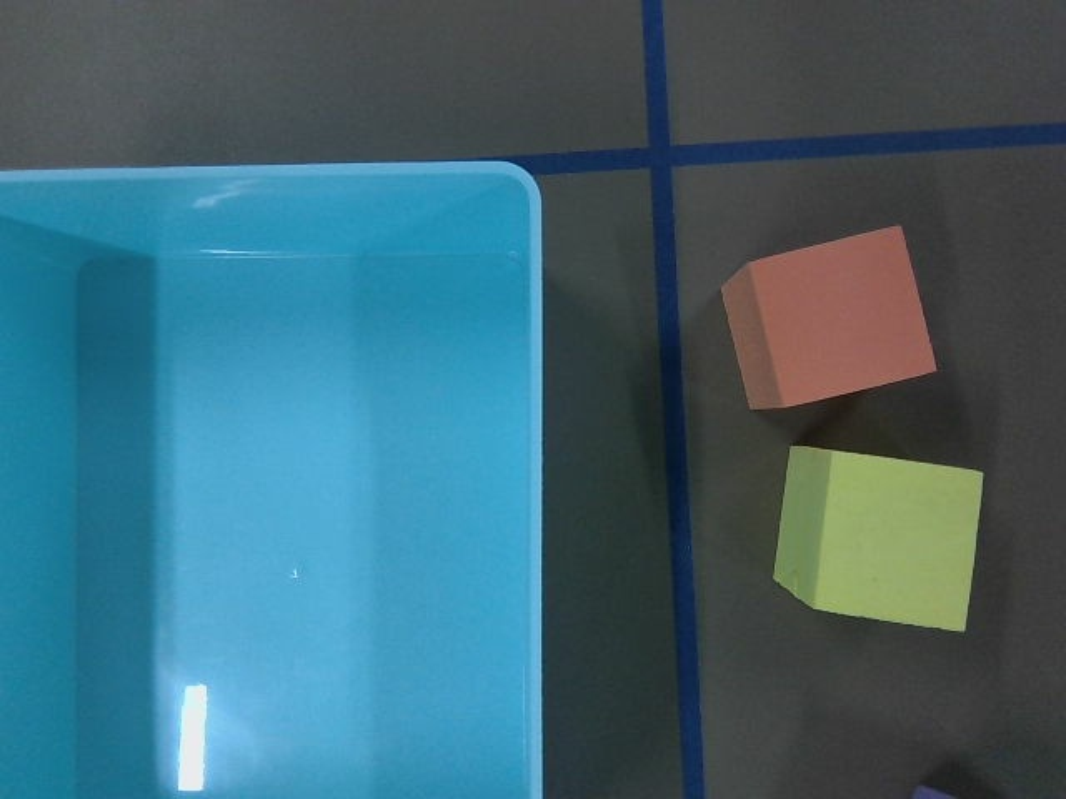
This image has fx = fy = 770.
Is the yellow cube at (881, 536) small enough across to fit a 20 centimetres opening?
yes
